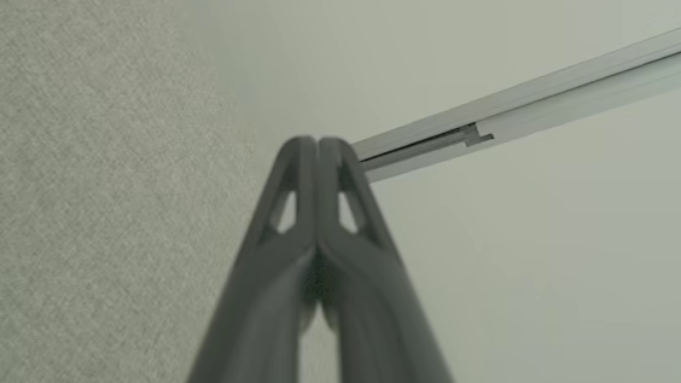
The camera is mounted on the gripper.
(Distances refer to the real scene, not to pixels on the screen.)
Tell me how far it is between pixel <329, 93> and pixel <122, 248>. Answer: About 51.5 cm.
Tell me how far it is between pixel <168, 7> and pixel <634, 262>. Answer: About 69.8 cm.
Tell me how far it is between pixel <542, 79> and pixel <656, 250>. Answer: About 28.5 cm.
